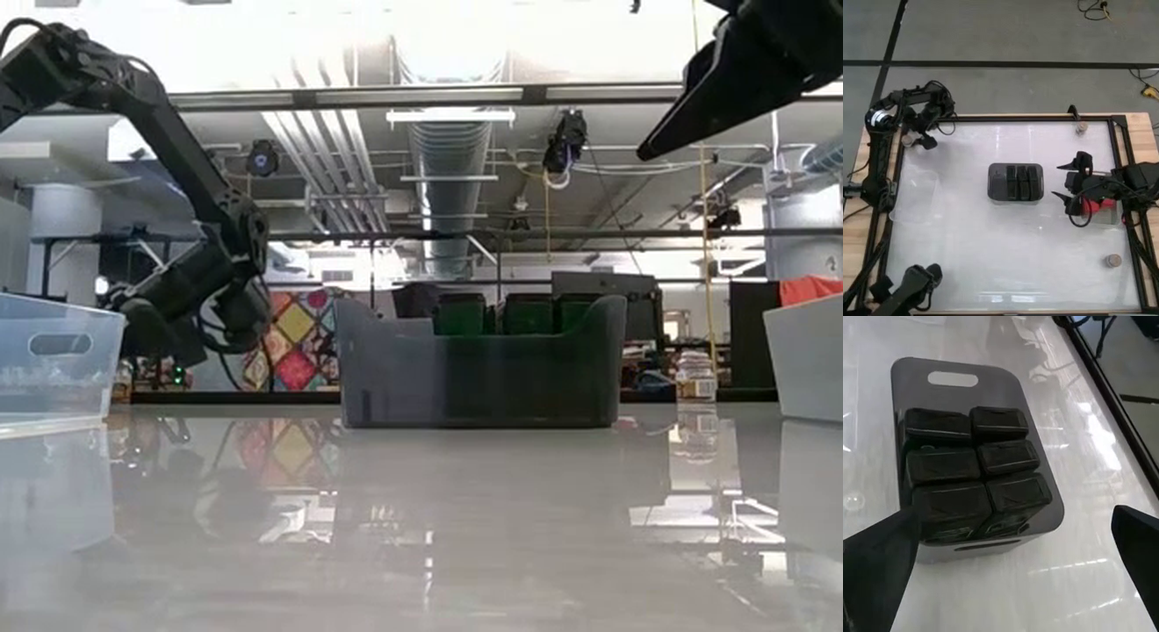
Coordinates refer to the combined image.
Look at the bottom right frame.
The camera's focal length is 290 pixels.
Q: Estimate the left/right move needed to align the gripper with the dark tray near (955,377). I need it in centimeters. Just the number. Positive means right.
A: -5.6
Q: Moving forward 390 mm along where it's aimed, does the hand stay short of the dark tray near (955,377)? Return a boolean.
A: false
